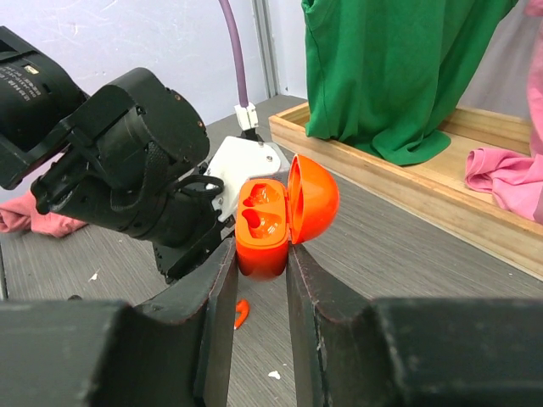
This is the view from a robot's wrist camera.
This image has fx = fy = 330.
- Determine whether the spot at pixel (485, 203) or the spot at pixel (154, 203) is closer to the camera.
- The spot at pixel (154, 203).
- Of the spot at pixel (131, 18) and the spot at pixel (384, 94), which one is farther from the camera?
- The spot at pixel (131, 18).
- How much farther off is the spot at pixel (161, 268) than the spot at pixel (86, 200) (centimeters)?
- 8.2 centimeters.
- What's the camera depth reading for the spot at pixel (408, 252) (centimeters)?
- 38.2 centimeters.
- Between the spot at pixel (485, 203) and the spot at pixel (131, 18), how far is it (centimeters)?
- 71.8 centimeters.
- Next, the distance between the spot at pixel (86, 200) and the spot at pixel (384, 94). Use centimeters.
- 42.8 centimeters.
